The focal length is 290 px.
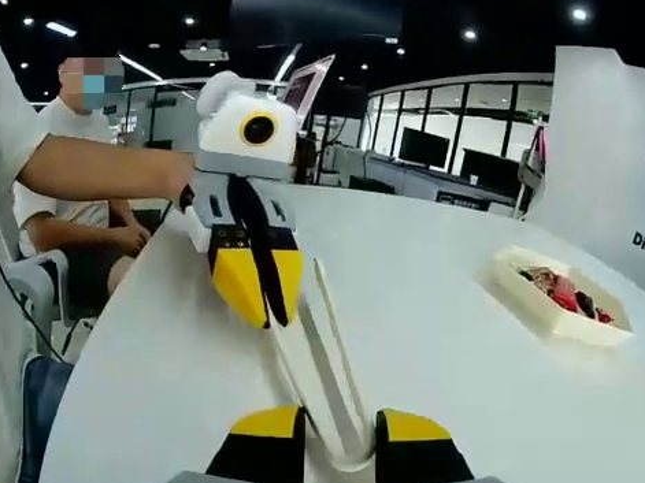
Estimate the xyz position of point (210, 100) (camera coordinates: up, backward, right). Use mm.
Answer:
(113, -196, -88)

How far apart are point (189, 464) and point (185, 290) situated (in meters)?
0.139

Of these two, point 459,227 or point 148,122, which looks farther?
point 148,122

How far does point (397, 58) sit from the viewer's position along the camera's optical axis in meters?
3.977

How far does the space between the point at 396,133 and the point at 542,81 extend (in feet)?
9.760

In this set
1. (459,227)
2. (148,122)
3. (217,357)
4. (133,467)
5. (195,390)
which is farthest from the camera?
(148,122)

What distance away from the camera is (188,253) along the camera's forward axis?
25.9 centimetres

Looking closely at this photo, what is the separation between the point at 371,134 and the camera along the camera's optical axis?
5469 mm

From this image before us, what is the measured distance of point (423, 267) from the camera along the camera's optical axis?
306 mm

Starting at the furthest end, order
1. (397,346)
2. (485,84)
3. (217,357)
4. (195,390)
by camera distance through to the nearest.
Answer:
1. (485,84)
2. (397,346)
3. (217,357)
4. (195,390)

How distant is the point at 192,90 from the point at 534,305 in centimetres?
561.0

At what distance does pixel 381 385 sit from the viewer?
13.9cm

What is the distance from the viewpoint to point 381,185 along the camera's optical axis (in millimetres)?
2596

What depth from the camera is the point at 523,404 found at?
12.4 cm

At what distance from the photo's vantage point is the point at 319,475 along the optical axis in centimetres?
8.6

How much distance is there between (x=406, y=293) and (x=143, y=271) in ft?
0.760

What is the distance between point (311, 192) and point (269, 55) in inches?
193.48

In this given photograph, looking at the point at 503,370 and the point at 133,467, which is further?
the point at 503,370

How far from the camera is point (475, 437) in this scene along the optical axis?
10.5cm

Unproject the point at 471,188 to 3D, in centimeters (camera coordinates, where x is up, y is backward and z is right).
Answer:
(46.4, -209.3, 119.4)

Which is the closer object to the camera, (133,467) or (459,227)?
(133,467)

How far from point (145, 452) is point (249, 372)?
0.070 meters

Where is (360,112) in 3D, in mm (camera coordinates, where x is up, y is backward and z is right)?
(1200, -2469, 338)
